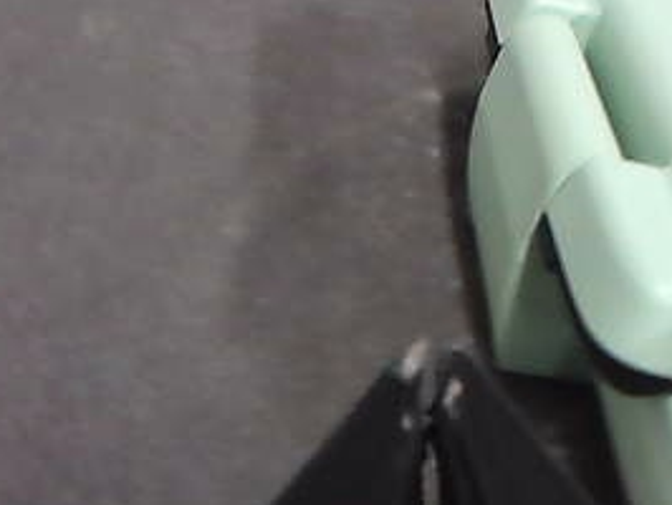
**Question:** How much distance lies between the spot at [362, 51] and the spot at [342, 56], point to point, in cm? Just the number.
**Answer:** 1.1

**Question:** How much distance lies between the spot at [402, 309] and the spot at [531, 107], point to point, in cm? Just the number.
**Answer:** 6.9

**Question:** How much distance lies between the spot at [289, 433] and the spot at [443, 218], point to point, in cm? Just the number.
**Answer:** 10.7

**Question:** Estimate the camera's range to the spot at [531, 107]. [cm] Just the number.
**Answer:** 29.9

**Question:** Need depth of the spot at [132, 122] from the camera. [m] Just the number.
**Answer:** 0.362

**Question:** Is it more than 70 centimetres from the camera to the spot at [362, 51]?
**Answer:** no

